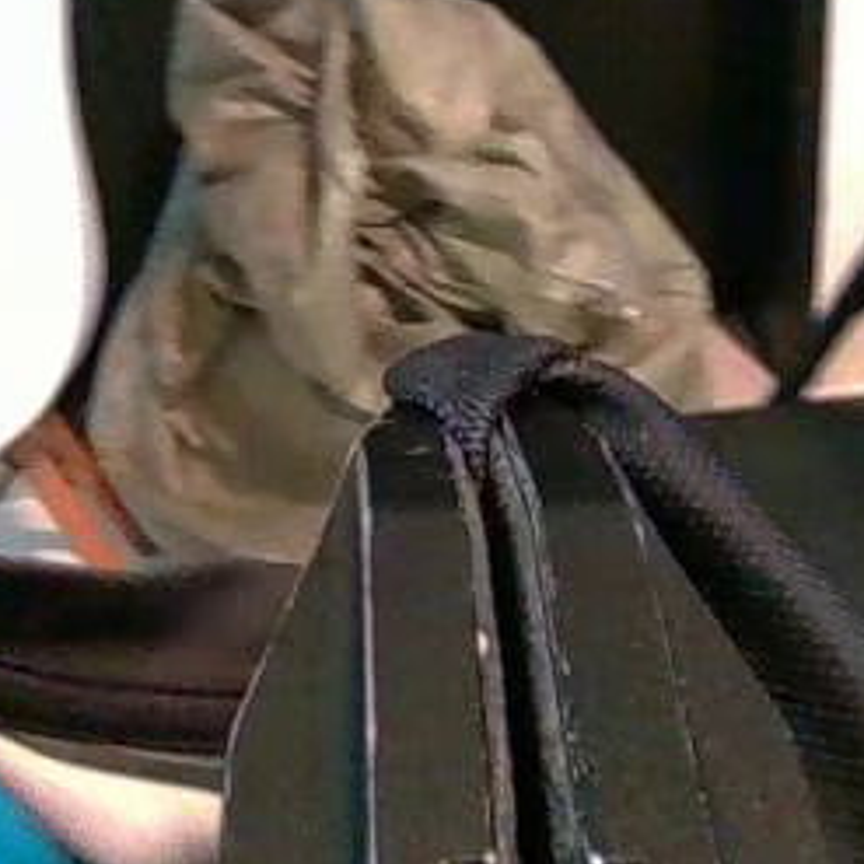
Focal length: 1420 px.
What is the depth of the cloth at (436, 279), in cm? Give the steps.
Actual size ≈ 44.5 cm
Opposite edges: (162, 219), (702, 337)
Size in pixels = √((702 - 162)² + (337 - 219)²) = 553 px
Depth = focal length · actual size / size in pixels = 1420 · 44.5 / 553 = 114.3 cm
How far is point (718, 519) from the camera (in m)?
0.104
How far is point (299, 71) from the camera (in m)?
1.110
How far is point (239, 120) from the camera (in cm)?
110.7
